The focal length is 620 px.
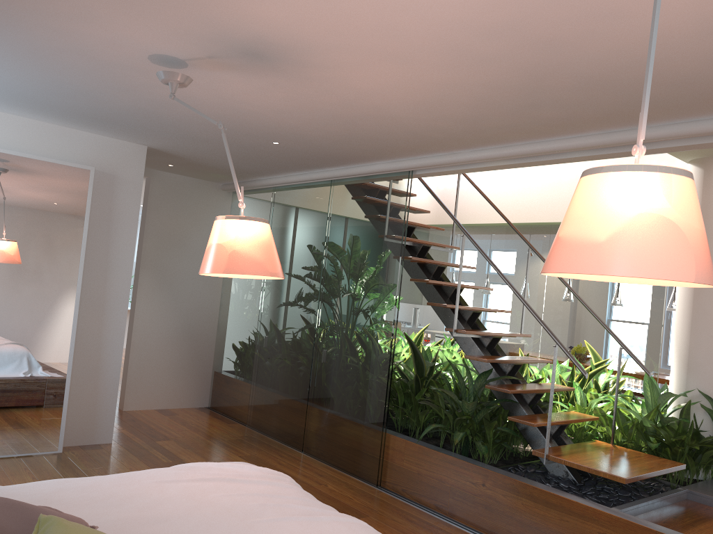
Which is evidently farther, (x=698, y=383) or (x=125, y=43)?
(x=698, y=383)

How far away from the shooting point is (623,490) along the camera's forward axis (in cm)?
366

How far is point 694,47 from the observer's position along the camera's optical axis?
215 centimetres

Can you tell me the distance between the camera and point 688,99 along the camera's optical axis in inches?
104

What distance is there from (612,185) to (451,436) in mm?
3631

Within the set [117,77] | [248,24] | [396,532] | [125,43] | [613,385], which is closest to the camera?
[248,24]

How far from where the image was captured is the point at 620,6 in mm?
1917

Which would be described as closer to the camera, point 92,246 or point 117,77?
point 117,77

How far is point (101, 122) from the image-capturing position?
423cm

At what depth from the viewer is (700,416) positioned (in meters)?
4.24

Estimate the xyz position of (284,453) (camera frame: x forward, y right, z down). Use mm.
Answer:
(5019, -586, 1520)

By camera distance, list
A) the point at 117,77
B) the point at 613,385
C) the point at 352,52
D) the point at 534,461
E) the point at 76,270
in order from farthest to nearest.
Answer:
1. the point at 613,385
2. the point at 76,270
3. the point at 534,461
4. the point at 117,77
5. the point at 352,52

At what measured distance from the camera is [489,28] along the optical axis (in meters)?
2.16

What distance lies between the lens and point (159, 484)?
2347 millimetres

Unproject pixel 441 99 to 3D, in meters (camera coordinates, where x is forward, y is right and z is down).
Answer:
(2.98, 0.41, -0.81)

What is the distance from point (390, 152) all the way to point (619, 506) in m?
2.56

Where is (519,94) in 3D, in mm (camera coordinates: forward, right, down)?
(2810, 743, -784)

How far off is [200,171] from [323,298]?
6.00ft

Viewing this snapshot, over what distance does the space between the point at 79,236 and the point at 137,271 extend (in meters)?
1.53

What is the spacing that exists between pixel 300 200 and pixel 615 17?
3.76 meters

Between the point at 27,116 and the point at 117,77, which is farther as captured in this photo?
the point at 27,116

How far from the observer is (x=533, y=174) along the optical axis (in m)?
6.41

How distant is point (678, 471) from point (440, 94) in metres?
2.87
